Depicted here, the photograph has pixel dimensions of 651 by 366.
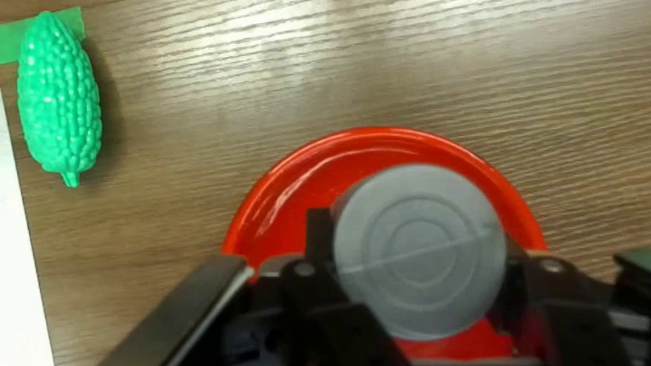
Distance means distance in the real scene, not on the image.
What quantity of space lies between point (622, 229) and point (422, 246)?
0.721 feet

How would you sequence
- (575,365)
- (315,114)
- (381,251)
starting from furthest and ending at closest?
(315,114) > (381,251) > (575,365)

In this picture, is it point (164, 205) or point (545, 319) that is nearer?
point (545, 319)

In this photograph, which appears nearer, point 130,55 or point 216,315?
point 216,315

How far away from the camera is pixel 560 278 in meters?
0.124

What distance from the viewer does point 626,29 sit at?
307 mm

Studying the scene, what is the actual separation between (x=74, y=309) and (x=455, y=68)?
26.6 cm

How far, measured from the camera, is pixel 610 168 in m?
0.307

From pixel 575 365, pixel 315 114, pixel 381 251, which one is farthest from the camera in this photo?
pixel 315 114

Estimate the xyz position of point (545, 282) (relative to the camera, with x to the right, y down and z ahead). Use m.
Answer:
(0.049, 0.022, 0.123)

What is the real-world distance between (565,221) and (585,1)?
0.123 m

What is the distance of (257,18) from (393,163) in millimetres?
122

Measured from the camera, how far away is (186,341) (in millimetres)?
98

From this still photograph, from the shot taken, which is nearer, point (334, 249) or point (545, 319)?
point (545, 319)

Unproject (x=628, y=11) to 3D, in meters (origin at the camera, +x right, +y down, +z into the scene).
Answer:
(0.167, -0.095, 0.307)

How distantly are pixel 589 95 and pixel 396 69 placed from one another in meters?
0.108

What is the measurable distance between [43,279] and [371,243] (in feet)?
0.863

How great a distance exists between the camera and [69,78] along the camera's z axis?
286mm

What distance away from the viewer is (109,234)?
32.1 centimetres

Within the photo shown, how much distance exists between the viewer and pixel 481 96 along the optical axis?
311 millimetres

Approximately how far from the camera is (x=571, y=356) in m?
0.092

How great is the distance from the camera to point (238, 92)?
318 millimetres

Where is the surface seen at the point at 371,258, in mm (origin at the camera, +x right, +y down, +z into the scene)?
(12, 19, 137)
